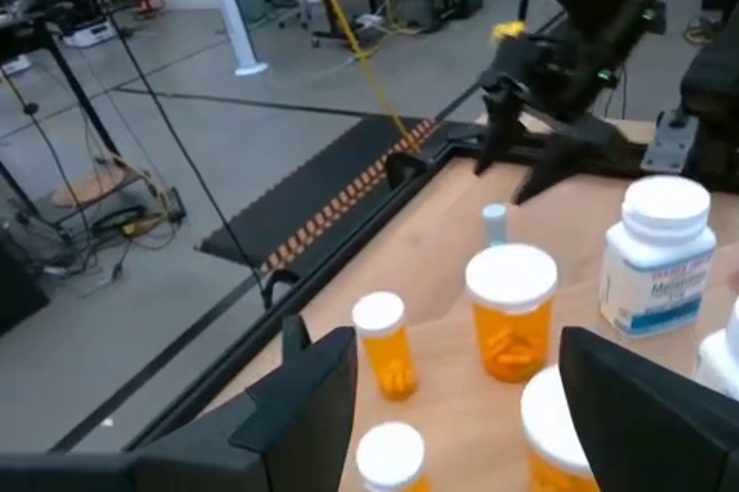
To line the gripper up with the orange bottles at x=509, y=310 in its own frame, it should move 36 mm to the right and 46 mm down.
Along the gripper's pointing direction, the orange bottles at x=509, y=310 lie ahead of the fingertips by 119 mm.
